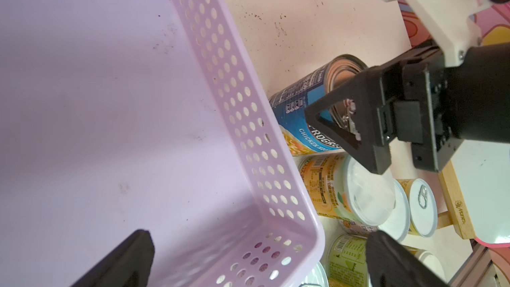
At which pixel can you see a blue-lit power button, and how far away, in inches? Not visible.
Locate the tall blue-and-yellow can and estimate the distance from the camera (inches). (299, 105), 9 inches
